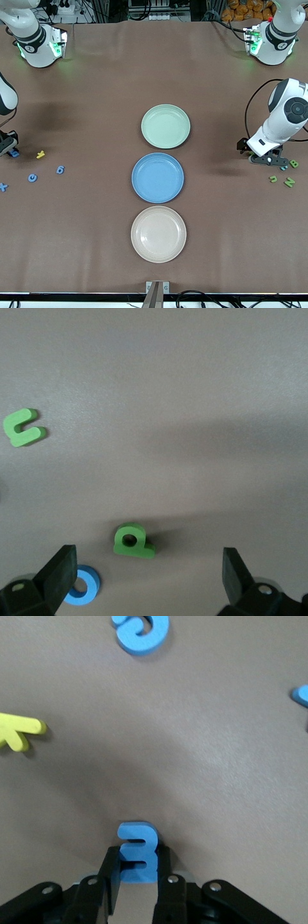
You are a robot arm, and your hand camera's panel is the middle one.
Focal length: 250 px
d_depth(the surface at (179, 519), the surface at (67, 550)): 5 cm
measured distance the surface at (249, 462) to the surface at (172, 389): 8 cm
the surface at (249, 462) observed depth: 19 cm
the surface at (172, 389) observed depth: 18 cm
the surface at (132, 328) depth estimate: 18 cm
